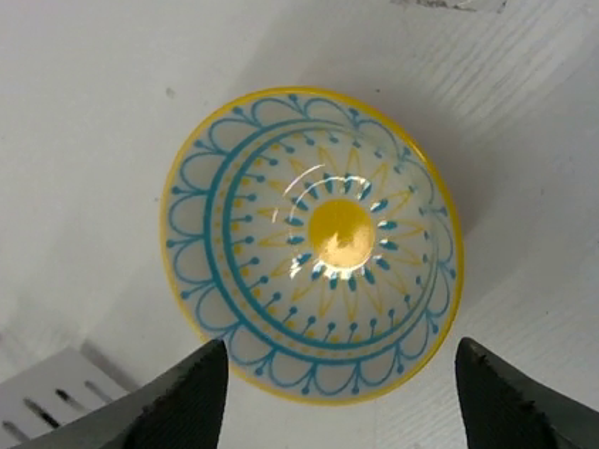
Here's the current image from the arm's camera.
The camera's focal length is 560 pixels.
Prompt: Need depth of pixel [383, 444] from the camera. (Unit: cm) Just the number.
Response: 26.8

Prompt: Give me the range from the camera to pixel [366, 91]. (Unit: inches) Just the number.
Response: 9.3

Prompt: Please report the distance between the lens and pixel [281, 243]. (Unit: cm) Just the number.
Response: 24.5

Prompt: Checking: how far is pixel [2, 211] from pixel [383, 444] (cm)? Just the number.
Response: 25.7

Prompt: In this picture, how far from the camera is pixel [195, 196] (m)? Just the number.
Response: 0.229

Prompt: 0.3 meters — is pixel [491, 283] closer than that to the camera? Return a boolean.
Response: true

